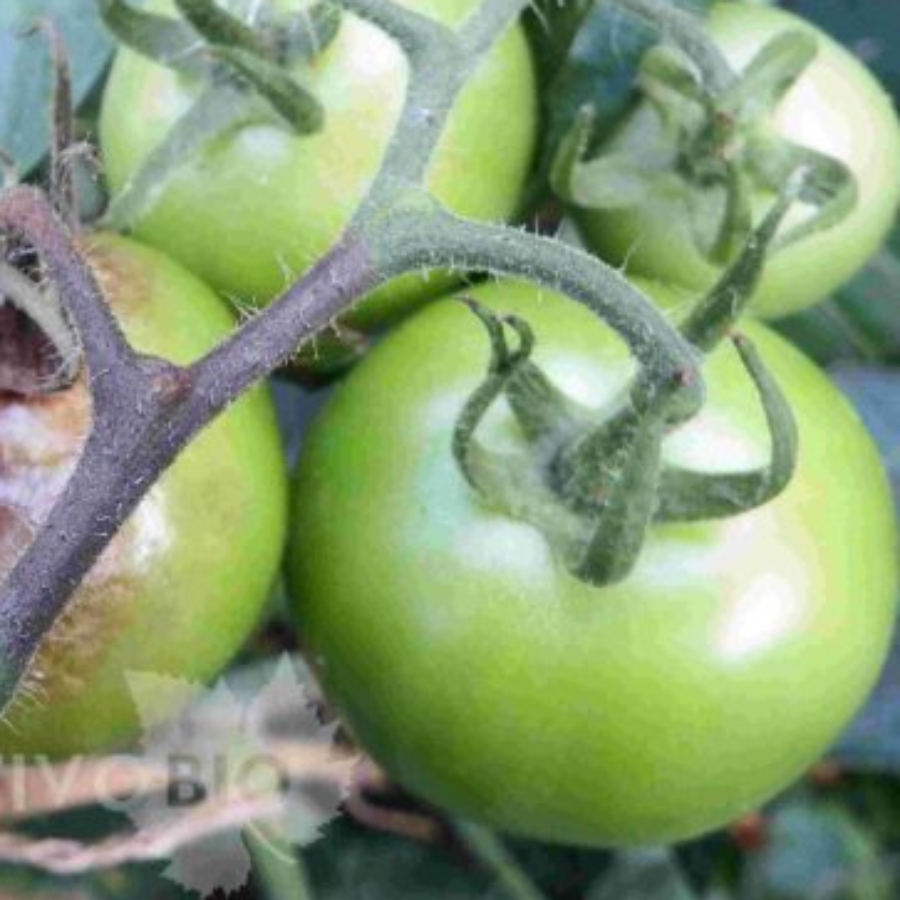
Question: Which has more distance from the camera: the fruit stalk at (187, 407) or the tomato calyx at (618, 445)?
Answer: tomato calyx

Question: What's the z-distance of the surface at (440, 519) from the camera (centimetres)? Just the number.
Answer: 29.9

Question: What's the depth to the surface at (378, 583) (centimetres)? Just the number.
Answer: 30.4

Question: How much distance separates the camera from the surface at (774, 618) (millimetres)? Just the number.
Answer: 295

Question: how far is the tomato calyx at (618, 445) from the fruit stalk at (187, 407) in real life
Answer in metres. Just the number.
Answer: 0.068

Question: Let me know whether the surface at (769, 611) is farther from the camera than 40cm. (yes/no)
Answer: No

